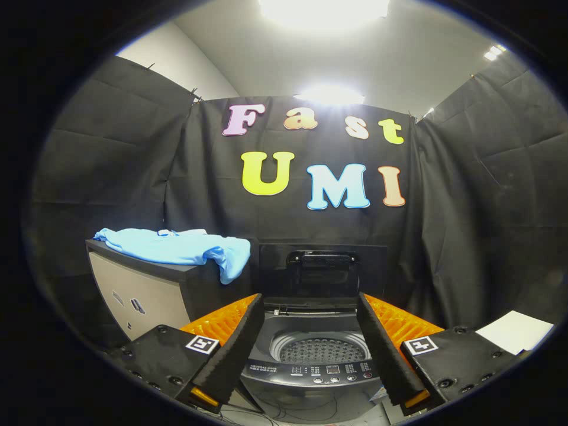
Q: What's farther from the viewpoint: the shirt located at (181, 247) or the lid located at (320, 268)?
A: The lid
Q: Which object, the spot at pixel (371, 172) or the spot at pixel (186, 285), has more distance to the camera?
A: The spot at pixel (371, 172)
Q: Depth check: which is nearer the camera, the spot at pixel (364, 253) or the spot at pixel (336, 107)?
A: The spot at pixel (364, 253)
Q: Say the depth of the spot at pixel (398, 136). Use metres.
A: 1.152 m
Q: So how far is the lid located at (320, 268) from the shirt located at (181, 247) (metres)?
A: 0.346 m
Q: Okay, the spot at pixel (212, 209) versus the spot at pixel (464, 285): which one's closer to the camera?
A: The spot at pixel (464, 285)
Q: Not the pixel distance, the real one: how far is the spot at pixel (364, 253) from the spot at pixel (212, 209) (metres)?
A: 0.909 m
